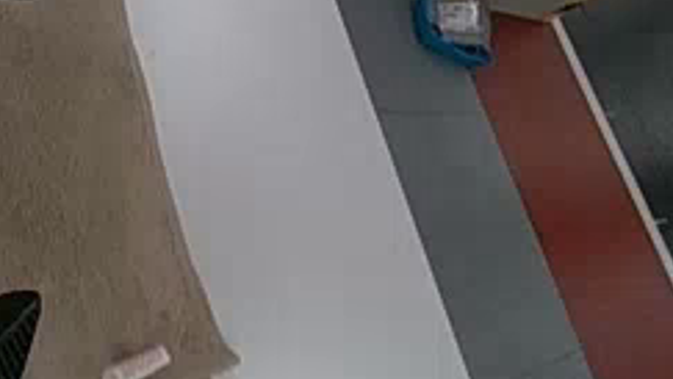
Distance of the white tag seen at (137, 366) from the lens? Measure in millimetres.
279 millimetres
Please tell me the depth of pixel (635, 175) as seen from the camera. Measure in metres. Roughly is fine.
2.86 metres
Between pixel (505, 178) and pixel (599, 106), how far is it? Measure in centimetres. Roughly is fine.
105 centimetres
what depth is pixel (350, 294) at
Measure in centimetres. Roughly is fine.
41 centimetres
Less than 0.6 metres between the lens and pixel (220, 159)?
yes
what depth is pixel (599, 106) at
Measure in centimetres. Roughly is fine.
292 centimetres
